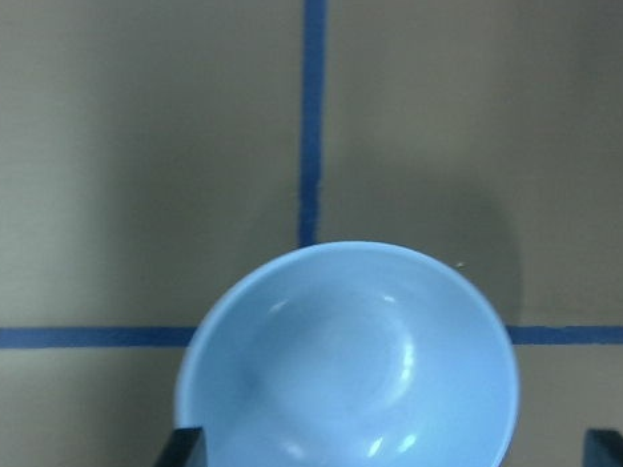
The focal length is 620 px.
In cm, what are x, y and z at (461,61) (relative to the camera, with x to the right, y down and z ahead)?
(7.1, -8.1, 29.3)

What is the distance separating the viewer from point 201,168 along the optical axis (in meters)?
0.296

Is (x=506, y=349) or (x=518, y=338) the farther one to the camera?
(x=518, y=338)

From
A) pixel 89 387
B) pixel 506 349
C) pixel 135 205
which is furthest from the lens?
pixel 89 387

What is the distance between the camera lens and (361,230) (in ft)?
1.020

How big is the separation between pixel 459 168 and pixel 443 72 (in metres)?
0.047

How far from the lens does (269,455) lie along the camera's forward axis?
0.304 metres

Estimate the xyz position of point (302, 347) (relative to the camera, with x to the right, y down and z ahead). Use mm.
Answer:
(-4, 58, 313)

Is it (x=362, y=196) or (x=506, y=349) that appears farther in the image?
(x=362, y=196)

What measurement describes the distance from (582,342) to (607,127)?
0.118m

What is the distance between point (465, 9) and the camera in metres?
0.287

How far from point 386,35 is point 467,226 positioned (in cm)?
10.3

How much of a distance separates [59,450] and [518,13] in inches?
12.42

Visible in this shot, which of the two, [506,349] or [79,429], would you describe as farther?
[79,429]

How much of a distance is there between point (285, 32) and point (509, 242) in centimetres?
15.3

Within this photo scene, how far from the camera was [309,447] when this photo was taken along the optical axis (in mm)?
316

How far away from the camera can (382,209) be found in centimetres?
30.9

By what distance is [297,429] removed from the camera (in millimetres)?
316

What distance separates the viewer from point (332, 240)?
1.021 ft

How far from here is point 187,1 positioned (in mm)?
277

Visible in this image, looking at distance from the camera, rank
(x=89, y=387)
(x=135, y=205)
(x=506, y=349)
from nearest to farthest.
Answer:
1. (x=506, y=349)
2. (x=135, y=205)
3. (x=89, y=387)

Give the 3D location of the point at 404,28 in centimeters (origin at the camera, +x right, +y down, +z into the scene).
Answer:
(4.3, -9.5, 28.7)

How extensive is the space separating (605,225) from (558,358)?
3.05 inches
